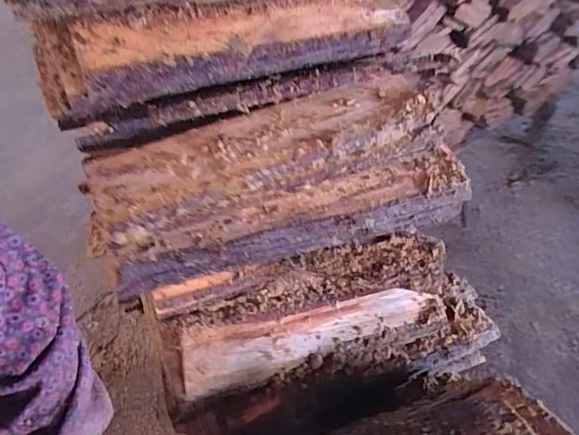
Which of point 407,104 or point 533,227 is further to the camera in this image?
point 533,227

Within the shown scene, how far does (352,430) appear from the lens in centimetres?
60.1

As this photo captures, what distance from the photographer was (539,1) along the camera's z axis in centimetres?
168.1

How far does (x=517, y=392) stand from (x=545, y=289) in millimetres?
1082

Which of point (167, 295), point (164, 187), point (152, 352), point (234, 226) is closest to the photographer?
point (164, 187)

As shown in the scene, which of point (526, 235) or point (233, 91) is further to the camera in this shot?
point (526, 235)

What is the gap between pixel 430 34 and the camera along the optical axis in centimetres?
124.4

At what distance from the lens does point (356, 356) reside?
2.421 feet

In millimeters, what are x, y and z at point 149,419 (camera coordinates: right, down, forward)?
(-388, 559, 1185)

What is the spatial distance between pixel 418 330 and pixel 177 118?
1.771ft

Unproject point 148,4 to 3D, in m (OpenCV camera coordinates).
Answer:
(-0.182, -0.273, 0.548)

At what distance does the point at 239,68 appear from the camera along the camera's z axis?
1.954 ft

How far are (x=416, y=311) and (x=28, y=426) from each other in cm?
61.9

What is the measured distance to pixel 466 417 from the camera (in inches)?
23.37

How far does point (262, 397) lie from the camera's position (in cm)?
69.2

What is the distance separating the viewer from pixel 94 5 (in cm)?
53.8

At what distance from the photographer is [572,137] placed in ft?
7.069

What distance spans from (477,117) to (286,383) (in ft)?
4.991

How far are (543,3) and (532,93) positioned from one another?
1.186 feet

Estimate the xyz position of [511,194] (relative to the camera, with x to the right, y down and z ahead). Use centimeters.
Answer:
(92.4, -9.8, 189.1)

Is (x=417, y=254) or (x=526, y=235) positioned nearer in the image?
(x=417, y=254)

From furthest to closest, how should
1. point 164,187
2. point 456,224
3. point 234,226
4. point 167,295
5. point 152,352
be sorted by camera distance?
1. point 456,224
2. point 152,352
3. point 167,295
4. point 234,226
5. point 164,187

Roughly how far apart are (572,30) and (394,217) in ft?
5.829
